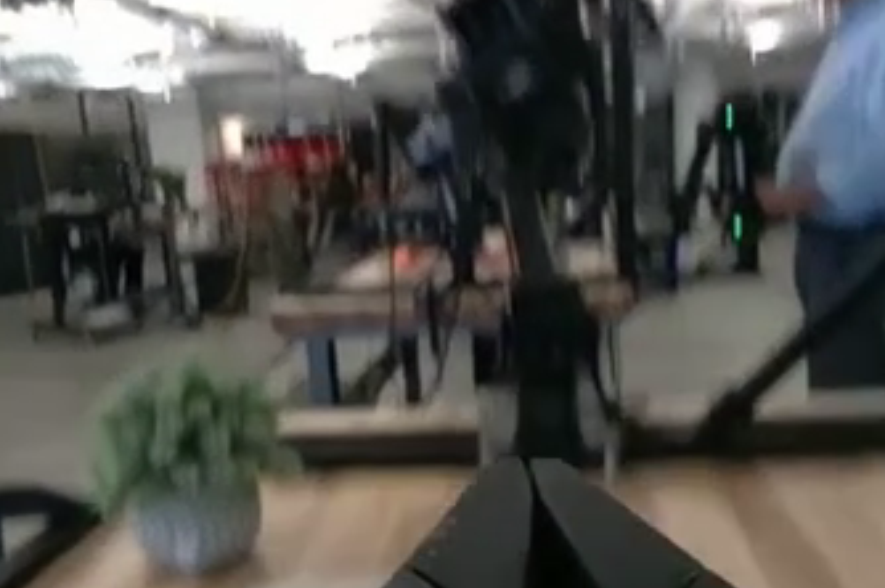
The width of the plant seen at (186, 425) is 124mm.
